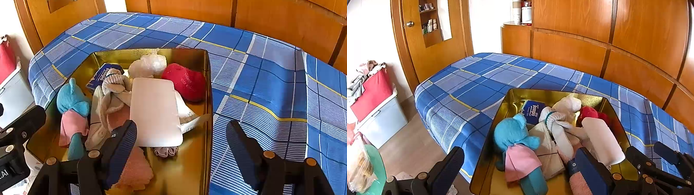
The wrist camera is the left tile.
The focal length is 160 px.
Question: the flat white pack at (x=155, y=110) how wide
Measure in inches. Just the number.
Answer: 2.2

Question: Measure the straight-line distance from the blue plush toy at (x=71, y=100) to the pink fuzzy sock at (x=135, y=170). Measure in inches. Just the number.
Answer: 6.1

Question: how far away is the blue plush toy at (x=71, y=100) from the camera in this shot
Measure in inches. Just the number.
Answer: 8.3

